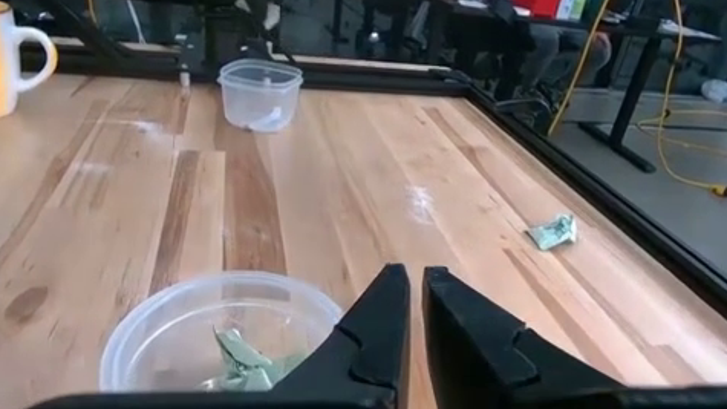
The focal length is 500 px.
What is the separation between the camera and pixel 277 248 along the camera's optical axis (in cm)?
37.7

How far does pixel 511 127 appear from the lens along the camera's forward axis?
2.203 ft

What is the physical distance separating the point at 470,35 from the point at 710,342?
7.514 feet

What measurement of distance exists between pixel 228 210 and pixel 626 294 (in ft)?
1.063

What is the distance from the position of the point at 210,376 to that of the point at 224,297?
41 millimetres

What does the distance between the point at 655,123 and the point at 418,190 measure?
3.701 m

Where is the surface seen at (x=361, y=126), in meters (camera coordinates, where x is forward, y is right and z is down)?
(0.622, -0.002, -0.098)

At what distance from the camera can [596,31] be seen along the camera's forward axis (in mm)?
2426

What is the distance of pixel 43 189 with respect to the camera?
40.3cm

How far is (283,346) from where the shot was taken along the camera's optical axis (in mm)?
261

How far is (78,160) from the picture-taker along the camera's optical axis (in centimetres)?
45.2

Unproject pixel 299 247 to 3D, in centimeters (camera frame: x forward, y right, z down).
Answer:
(38.1, -4.9, 3.2)

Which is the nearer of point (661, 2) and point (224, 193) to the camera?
point (224, 193)

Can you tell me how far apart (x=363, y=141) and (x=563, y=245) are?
0.830 feet

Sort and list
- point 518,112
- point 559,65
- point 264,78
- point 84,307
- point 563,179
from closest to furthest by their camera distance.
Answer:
point 84,307
point 563,179
point 264,78
point 518,112
point 559,65

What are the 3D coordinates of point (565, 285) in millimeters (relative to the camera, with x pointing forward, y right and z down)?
(383, 157, 63)

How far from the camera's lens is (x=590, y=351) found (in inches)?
12.66

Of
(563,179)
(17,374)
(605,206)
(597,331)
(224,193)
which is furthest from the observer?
(563,179)

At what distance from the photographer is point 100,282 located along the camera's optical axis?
32.0 cm

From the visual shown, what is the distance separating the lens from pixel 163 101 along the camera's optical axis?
60.2 centimetres

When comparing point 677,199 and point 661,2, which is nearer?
point 677,199

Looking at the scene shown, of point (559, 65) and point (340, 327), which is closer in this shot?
point (340, 327)

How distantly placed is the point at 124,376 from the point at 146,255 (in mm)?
157
